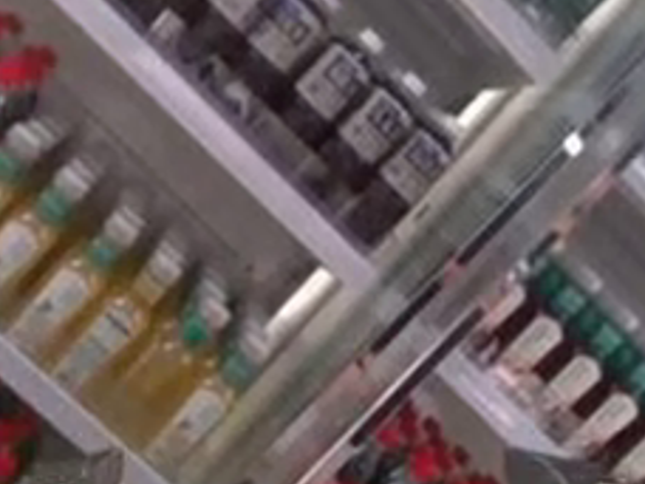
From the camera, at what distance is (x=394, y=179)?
1.161 m

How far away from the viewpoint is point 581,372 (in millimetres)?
1221

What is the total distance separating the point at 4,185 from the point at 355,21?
58.1 cm

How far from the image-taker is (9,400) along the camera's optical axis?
1.205 m

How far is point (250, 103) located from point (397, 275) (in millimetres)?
271

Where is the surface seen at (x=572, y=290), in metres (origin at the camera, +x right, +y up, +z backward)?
(0.318, -0.062, -1.219)

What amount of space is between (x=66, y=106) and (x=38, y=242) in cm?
31.8

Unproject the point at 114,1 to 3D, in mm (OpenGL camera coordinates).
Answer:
(-242, 278, -1069)

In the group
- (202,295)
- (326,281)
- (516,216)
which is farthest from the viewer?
(326,281)

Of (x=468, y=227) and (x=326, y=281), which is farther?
(x=326, y=281)

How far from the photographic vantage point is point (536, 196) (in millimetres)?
1021

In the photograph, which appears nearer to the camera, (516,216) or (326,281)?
(516,216)

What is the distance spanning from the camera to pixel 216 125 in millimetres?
1063

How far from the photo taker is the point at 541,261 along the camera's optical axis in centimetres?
121.4

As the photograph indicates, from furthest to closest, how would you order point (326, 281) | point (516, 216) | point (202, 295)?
point (326, 281) → point (202, 295) → point (516, 216)

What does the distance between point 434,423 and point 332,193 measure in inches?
18.49

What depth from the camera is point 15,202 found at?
106.7 centimetres

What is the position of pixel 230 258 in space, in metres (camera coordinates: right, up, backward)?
(-0.138, -0.025, -1.375)

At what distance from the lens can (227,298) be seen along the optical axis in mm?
1215

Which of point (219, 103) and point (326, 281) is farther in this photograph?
point (326, 281)

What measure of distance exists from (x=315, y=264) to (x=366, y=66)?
1.290 ft

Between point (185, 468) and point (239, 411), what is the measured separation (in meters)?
0.092

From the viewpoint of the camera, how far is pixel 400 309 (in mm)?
1047
